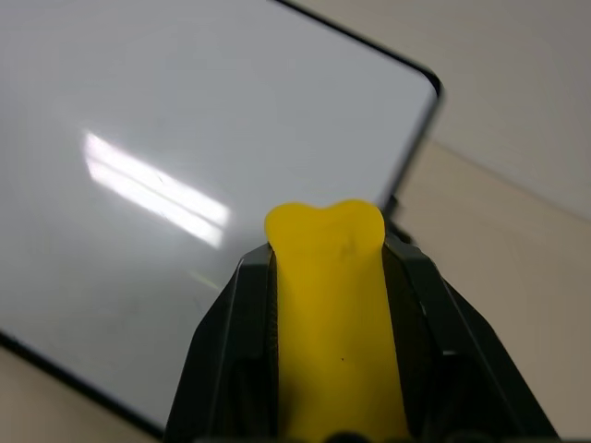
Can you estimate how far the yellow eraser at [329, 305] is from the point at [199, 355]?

Estimated: 35 mm.

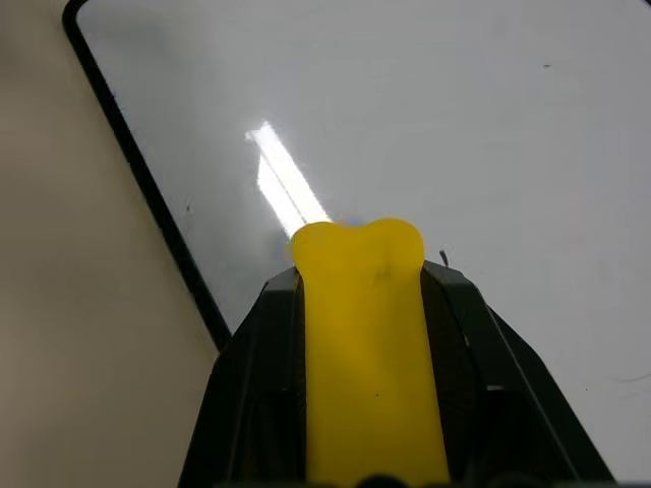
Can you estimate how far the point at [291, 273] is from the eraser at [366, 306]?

Estimated: 19 mm.

